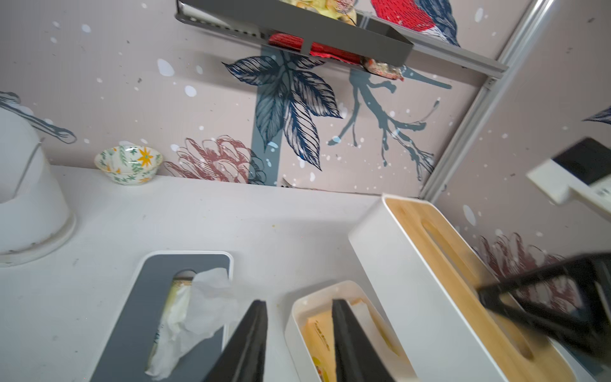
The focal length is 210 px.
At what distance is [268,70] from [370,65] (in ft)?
0.84

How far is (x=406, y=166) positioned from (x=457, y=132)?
17.8 centimetres

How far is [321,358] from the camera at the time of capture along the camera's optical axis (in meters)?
0.26

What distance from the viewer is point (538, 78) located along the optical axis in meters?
0.54

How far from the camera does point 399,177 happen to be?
0.79m

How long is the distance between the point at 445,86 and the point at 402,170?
27.5 cm

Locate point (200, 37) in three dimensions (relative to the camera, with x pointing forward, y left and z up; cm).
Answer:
(46.3, 21.8, 30.3)

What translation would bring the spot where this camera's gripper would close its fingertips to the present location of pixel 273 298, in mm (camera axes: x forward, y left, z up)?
(268, 48, -127)

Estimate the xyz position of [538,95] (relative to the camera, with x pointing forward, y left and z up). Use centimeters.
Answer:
(54.1, -60.1, 21.5)

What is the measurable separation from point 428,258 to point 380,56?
1.156 feet

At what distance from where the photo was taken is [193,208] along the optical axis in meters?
0.48

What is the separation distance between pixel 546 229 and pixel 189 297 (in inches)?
30.25

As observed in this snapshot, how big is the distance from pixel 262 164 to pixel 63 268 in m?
0.44

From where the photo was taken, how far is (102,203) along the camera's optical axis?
0.44 meters

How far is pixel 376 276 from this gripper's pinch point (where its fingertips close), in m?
0.13

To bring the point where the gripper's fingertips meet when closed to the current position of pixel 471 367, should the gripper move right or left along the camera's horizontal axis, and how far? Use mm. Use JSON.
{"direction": "right", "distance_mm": 107}

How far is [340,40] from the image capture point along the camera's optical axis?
0.36m

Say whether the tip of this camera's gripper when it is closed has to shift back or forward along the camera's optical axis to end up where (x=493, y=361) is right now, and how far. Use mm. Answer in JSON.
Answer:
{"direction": "forward", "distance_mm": 33}

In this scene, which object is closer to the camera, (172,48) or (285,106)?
(172,48)

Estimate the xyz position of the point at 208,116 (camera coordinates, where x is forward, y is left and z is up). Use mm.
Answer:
(544, 236, 165)

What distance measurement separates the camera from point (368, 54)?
1.253 ft

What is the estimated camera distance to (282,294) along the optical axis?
37.2 centimetres

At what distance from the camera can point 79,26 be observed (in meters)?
0.41

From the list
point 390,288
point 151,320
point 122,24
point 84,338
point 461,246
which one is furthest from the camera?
point 122,24

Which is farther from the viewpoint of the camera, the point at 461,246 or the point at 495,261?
the point at 495,261

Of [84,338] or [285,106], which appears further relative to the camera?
[285,106]

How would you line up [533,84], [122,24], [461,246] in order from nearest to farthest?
1. [461,246]
2. [122,24]
3. [533,84]
